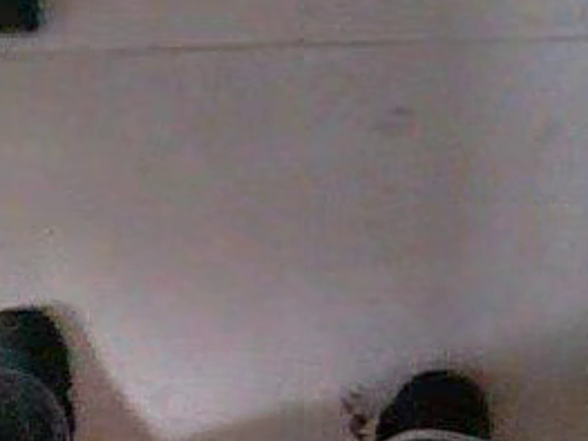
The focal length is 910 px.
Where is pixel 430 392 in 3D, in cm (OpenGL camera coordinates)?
(8.8, -11.2, -58.3)

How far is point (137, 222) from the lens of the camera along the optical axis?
26.43 inches

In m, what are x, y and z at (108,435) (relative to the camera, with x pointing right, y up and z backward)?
(-0.135, -0.156, -0.653)

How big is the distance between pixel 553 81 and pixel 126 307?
1.103 ft

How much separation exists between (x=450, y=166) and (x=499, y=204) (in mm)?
42

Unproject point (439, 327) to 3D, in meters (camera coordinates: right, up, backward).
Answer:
(0.098, -0.073, -0.610)

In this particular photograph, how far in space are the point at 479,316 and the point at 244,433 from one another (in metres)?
0.182

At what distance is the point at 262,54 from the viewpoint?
66.4 cm

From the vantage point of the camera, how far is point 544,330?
0.594 metres

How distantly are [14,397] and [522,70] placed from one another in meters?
0.566

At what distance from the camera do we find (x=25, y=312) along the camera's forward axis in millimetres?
668

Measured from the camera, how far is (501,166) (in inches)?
24.15

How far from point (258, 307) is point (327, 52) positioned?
0.609ft

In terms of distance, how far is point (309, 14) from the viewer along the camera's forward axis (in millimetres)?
658

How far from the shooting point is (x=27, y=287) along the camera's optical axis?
679 millimetres

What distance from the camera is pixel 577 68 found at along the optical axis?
60.6cm

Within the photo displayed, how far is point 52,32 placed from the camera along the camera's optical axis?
70.0cm

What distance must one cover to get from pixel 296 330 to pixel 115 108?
21.4 centimetres
